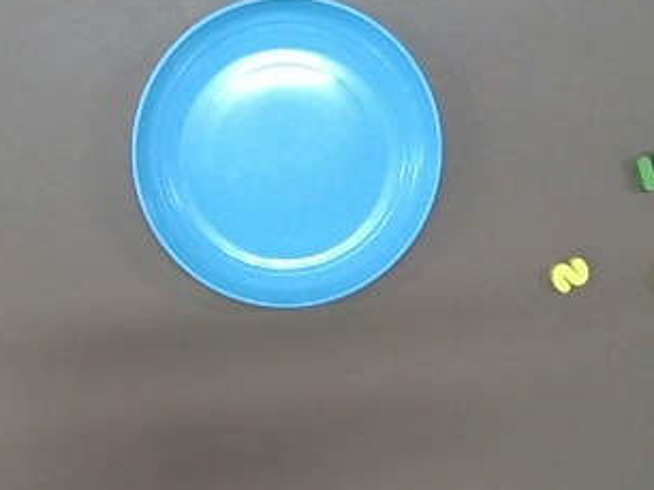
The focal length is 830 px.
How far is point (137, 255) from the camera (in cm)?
56.4
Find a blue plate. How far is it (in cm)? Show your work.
Location: (289, 140)
Endpoints: (177, 261), (396, 41)
Apparent size = √((396 - 177)² + (261 - 41)²) = 310 px
Real size ≈ 19.6 cm
Distance from the camera = focal length · real size / apparent size = 830 · 19.6 / 310 = 52.5 cm
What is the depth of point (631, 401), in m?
0.59
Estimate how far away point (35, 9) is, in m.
0.53
